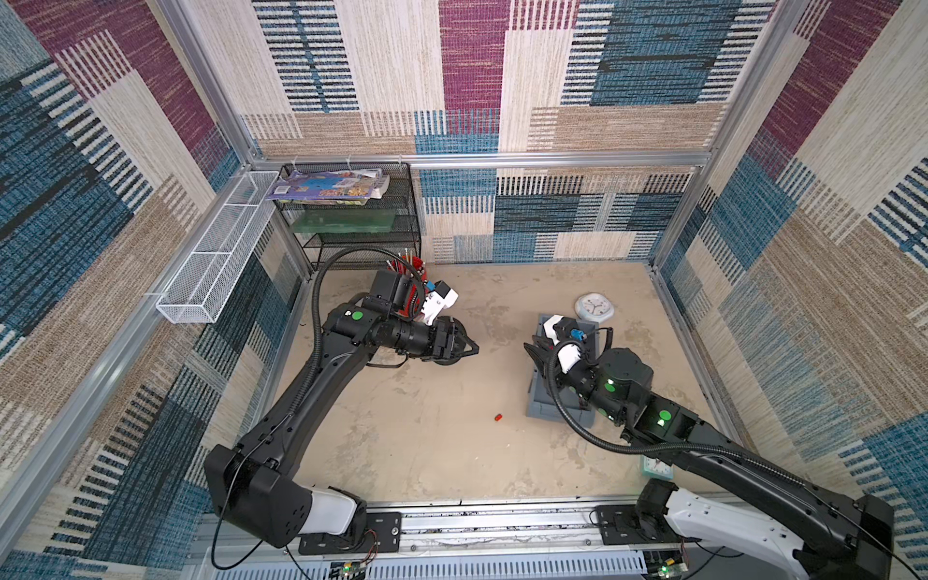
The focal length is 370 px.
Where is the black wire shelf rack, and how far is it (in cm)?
(327, 213), 105.0 cm
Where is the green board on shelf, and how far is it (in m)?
(321, 221), 1.000 m
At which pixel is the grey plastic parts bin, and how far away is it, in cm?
(576, 413), 85.0 cm
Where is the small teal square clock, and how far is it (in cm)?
(652, 466), 81.0 cm
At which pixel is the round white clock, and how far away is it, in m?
(599, 307), 1.086 m
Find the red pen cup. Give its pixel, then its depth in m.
(412, 265), 1.045 m
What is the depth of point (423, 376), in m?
0.982
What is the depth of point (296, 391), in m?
0.460
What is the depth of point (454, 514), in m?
0.788
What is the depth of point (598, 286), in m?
1.184
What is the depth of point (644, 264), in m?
1.248
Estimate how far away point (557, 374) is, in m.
0.604
